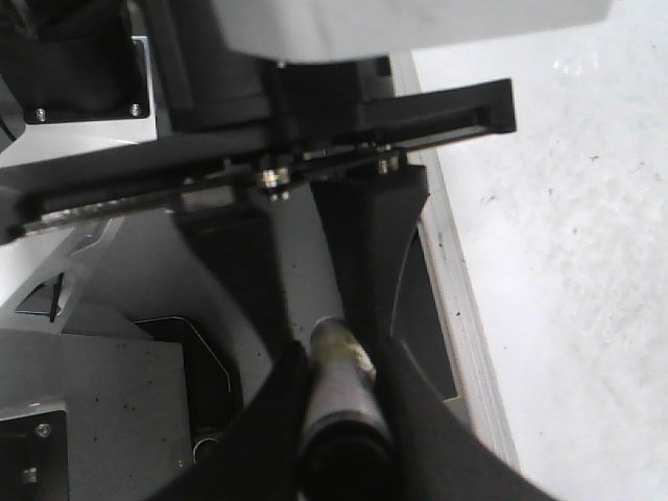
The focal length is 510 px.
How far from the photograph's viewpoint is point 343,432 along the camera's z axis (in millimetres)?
82

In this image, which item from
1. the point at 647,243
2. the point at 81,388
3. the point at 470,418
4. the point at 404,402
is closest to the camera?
the point at 404,402

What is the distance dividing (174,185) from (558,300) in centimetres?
20.9

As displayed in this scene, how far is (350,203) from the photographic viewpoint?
5.82 inches

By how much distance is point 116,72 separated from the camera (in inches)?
15.04

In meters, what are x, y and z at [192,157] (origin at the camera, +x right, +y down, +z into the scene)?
(-0.036, -0.021, 0.128)

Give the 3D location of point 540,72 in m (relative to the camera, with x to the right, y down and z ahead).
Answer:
(0.116, -0.096, 0.296)

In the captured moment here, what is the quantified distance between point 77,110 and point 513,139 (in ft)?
1.063

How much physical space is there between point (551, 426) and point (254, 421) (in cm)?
22.0

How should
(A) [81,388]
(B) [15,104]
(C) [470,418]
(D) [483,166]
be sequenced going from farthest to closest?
(A) [81,388] → (B) [15,104] → (D) [483,166] → (C) [470,418]

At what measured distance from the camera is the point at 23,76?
360 millimetres

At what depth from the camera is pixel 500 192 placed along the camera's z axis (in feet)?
0.973

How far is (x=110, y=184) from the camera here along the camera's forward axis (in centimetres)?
12.6

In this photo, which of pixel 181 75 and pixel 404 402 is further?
pixel 181 75

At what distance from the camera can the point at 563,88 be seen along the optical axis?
0.936 ft

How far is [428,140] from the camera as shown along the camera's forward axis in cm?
16.2

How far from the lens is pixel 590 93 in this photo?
27.5 cm

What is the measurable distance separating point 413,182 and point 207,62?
2.52 inches

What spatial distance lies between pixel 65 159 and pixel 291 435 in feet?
0.286

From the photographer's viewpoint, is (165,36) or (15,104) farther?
(15,104)

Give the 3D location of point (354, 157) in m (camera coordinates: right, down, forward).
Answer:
(0.004, -0.023, 0.140)

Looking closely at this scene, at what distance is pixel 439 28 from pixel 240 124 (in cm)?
6.1

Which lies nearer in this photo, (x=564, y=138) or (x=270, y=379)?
(x=270, y=379)
